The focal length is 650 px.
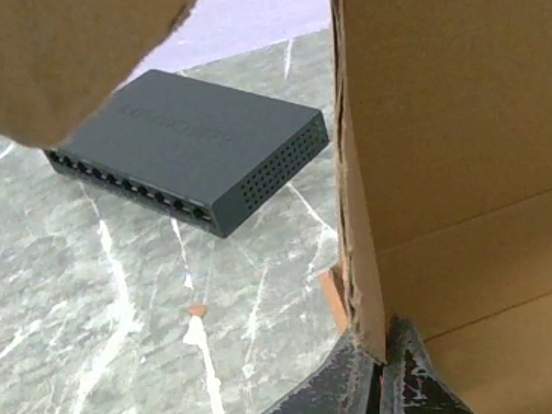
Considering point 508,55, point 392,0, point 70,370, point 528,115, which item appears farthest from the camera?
point 70,370

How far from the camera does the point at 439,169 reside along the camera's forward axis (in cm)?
18.6

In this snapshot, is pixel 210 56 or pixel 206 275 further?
pixel 210 56

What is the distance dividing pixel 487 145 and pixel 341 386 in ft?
0.359

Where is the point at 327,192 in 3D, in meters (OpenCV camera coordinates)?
(0.032, -0.008, 0.388)

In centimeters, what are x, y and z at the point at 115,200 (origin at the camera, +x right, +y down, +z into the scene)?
(-9.5, -0.3, 43.5)

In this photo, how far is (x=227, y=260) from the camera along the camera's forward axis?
0.363 metres

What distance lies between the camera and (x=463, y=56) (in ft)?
0.470

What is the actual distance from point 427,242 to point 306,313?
10.4cm

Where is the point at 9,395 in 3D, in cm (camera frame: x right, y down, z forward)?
(-12.0, 8.8, 32.9)

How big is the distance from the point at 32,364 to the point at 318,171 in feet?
0.606

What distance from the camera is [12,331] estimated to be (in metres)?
0.363

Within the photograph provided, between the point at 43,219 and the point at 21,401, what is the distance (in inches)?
5.54

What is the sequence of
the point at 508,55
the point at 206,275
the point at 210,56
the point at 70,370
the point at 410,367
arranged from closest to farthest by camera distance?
the point at 410,367 → the point at 508,55 → the point at 70,370 → the point at 206,275 → the point at 210,56

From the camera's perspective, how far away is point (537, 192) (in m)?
0.228

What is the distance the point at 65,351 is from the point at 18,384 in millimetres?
24

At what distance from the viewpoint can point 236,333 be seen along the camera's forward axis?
1.051 feet

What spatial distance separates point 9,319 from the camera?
371 mm

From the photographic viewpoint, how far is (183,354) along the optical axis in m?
0.319

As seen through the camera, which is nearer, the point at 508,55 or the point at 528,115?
the point at 508,55

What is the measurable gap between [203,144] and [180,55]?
16.9 cm

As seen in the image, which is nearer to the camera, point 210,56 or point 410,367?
point 410,367

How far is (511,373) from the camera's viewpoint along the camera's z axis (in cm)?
25.5
